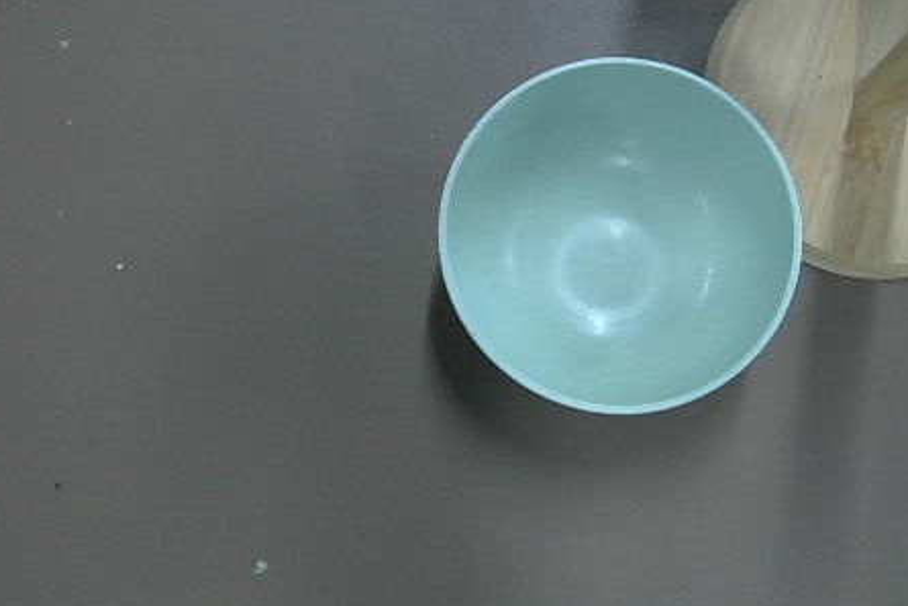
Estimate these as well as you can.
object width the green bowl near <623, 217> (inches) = 5.3
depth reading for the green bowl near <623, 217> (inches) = 15.5
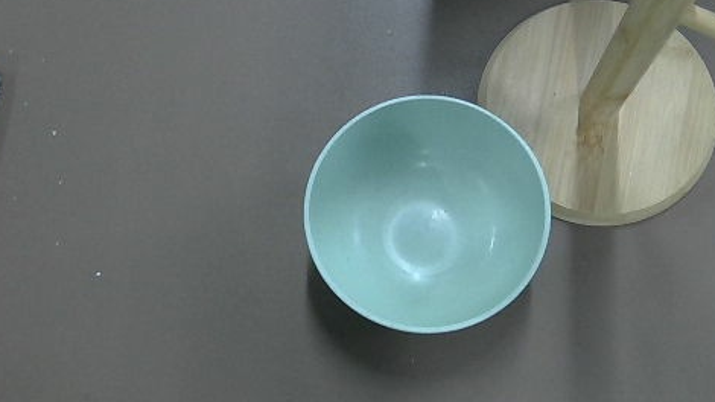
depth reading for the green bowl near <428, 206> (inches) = 17.0
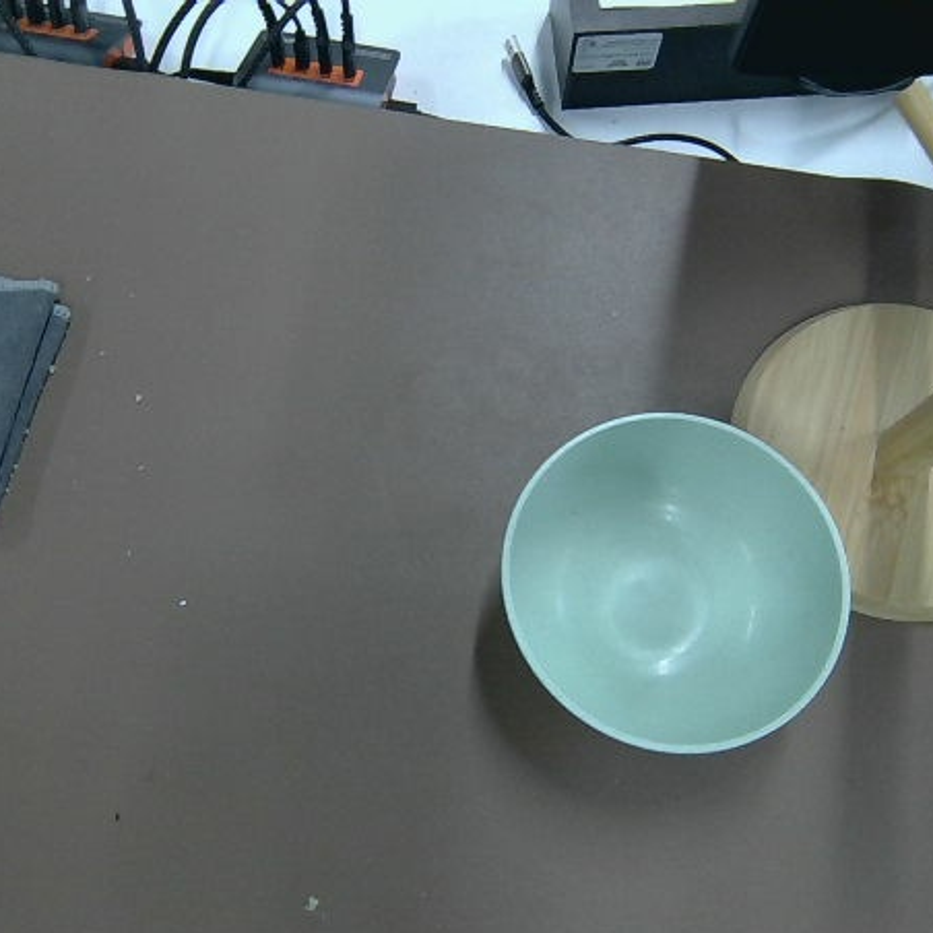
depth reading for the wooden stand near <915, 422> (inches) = 15.4
